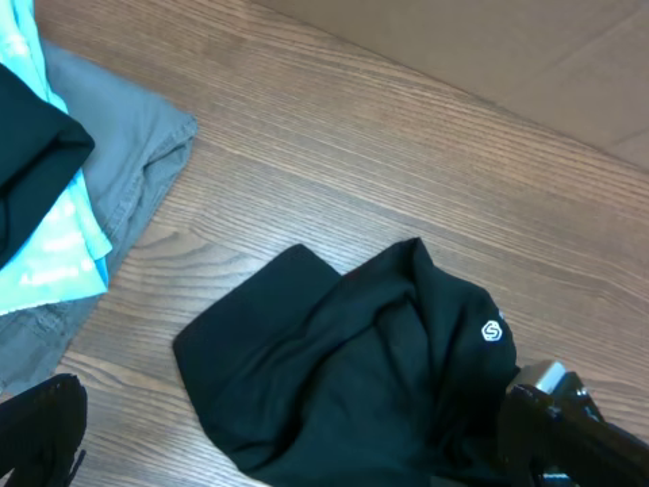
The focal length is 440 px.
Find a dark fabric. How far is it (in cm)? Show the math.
Location: (346, 374)
Edge pixels: (180, 368), (514, 360)
Apparent size = √((514 − 180)² + (368 − 360)²) = 334 px
Actual size ≈ 29.4 cm
Distance from the camera = focal length × actual size / apparent size = 440 × 29.4 / 334 = 38.7 cm
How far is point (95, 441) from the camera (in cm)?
34.7
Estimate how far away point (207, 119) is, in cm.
41.8
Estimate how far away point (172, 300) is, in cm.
38.0
